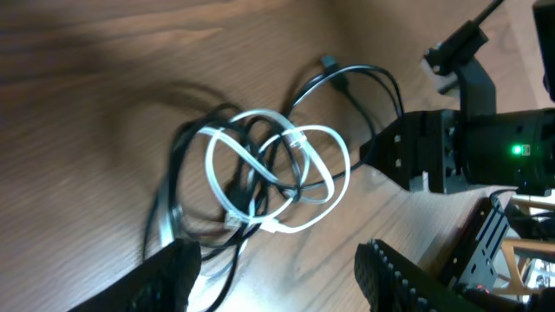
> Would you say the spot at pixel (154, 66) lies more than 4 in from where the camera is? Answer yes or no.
yes
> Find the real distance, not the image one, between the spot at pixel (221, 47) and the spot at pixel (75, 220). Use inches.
6.8 in
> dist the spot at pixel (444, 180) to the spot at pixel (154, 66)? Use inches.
9.3 in
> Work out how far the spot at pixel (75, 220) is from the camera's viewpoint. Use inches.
7.1 in
